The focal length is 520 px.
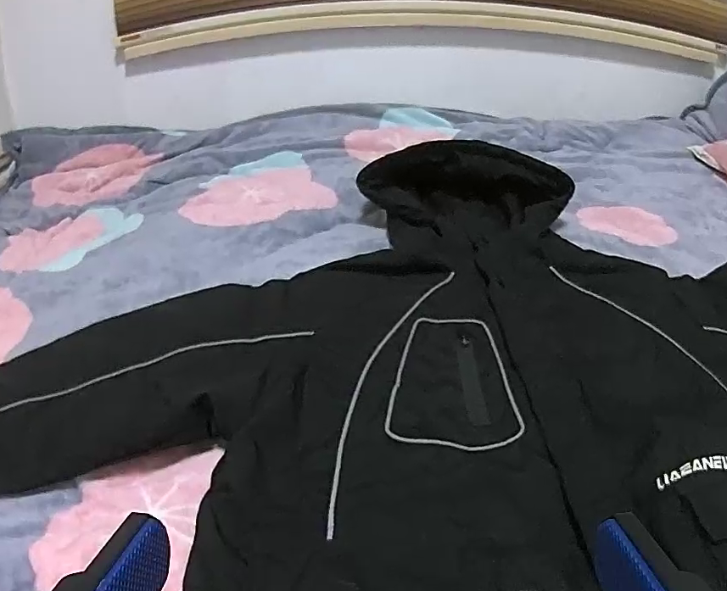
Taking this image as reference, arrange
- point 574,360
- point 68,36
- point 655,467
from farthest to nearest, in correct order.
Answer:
1. point 68,36
2. point 574,360
3. point 655,467

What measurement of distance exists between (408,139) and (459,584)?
0.85 meters

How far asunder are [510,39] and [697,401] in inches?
35.30

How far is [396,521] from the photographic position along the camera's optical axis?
30.5 centimetres

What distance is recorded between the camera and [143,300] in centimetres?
56.3

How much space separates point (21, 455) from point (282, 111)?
2.950ft

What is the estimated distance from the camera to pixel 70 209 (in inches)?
33.85

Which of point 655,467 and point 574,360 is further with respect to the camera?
point 574,360

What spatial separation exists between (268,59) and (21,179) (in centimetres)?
60.2

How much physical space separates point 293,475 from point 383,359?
5.79 inches

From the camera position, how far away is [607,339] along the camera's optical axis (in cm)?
47.1

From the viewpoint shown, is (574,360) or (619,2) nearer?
(574,360)

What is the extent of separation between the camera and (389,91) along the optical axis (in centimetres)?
107.0

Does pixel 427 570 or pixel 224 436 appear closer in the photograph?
pixel 427 570

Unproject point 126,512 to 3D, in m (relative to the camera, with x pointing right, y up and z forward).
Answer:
(-0.170, -0.148, 0.323)

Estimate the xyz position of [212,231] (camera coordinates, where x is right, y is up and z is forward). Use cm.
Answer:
(-20.5, 9.1, 69.5)

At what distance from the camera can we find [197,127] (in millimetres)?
1082

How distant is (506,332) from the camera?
0.48 meters

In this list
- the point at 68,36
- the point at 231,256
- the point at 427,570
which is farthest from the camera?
the point at 68,36

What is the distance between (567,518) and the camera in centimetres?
30.2

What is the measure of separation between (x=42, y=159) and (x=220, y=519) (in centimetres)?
104.8

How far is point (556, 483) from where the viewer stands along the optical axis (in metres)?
0.33

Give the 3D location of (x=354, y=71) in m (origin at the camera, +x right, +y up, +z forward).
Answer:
(-0.023, 0.475, 1.042)
